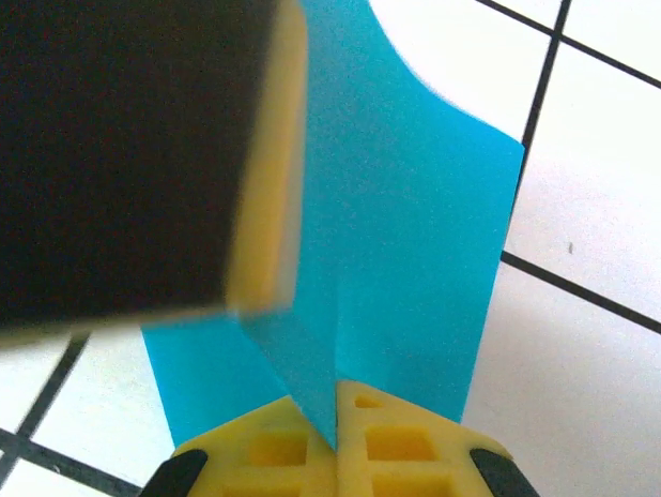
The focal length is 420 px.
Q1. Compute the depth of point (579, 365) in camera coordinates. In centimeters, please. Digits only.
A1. 13.1

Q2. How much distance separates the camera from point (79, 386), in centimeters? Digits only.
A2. 10.6

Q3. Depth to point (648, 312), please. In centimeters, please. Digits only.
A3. 14.0

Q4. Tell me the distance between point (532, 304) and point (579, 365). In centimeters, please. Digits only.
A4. 2.3

